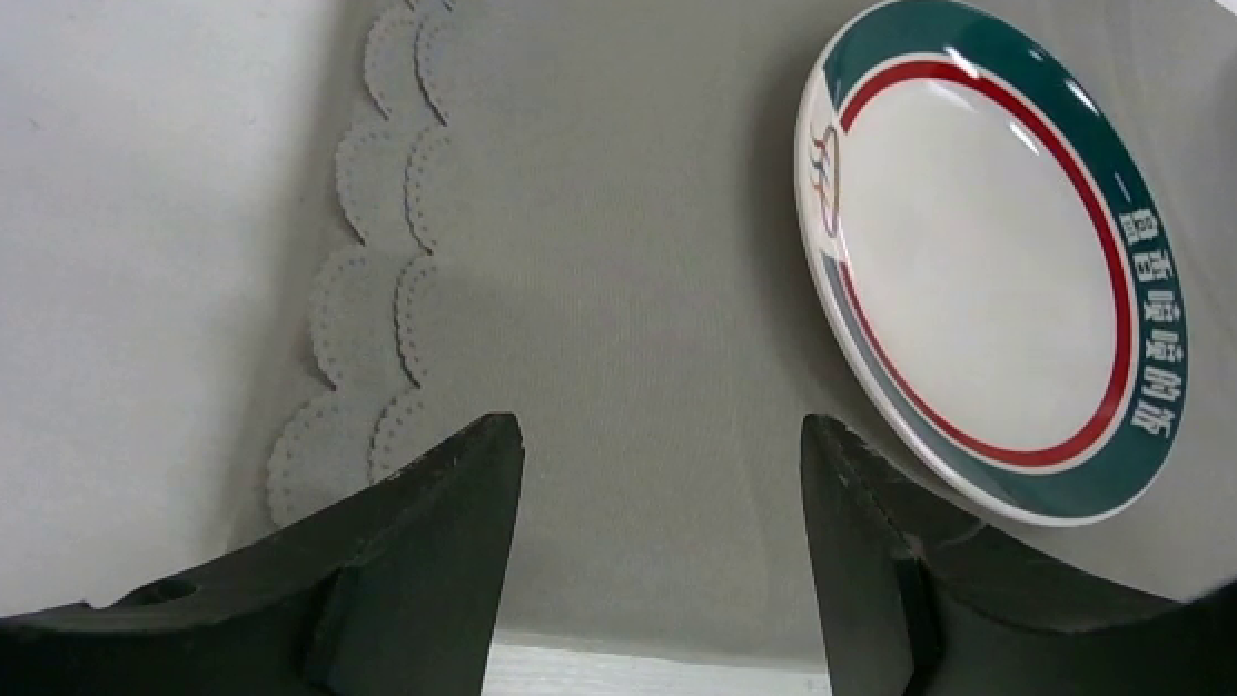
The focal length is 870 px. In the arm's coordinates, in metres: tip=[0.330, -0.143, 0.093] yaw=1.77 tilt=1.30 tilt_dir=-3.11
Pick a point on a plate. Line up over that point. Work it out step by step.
Plate: at (995, 272)
Going straight down, the gripper lands at: (513, 509)
Offset right in the image ≈ 0.176 m
Offset up in the image ≈ 0.101 m
Image right, in the arm's axes = (cos(yaw), sin(yaw)) = (cos(1.77), sin(1.77)) = (-0.198, 0.980)
Image up, in the arm's axes = (-sin(yaw), cos(yaw)) = (-0.980, -0.198)
Move = offset right · image right + offset up · image up = 0.176 · (-0.198, 0.980) + 0.101 · (-0.980, -0.198) = (-0.134, 0.152) m
New position = tip + move = (0.330, -0.143) + (-0.134, 0.152) = (0.196, 0.009) m
Length of the move = √((-0.134)² + 0.152²) = 0.203 m
Lined up before the move (within 0.02 m)? 0.203 ≥ 0.02, so no
